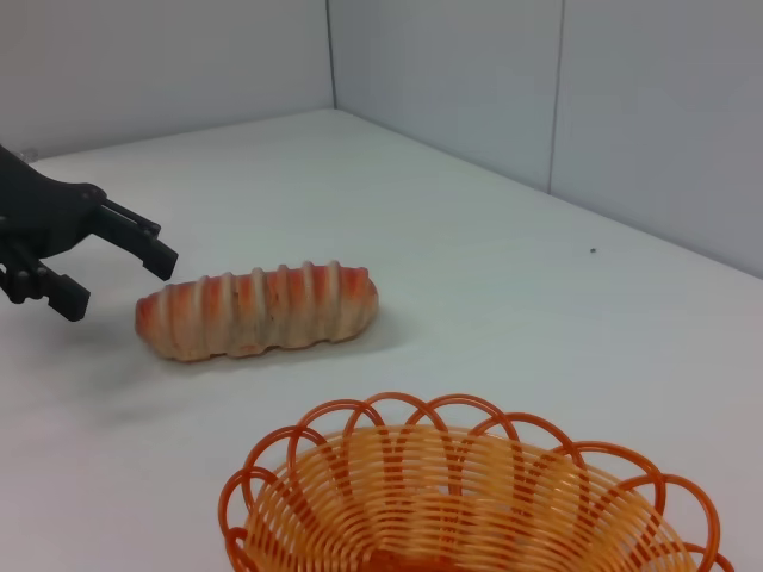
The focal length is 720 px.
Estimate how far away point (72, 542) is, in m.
0.31
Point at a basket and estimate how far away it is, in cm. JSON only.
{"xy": [399, 483], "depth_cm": 30.6}
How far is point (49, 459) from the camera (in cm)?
35.9
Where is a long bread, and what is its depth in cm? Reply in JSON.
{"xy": [256, 310], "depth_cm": 41.9}
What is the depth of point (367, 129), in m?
0.88
